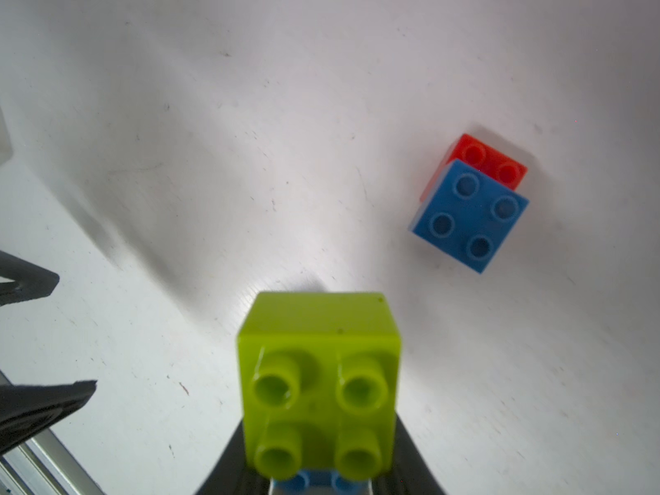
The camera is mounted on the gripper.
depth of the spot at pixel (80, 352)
0.188 meters from the camera.
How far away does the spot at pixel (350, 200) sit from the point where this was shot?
Its depth is about 0.152 meters.
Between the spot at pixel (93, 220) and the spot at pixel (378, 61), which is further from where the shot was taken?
The spot at pixel (93, 220) is the farther one.
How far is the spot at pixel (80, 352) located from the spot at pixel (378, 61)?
It's about 0.262 meters.
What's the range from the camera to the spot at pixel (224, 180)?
0.160 meters.
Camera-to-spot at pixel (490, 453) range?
Somewhere near 0.160 meters.
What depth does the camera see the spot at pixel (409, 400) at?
About 0.163 meters.
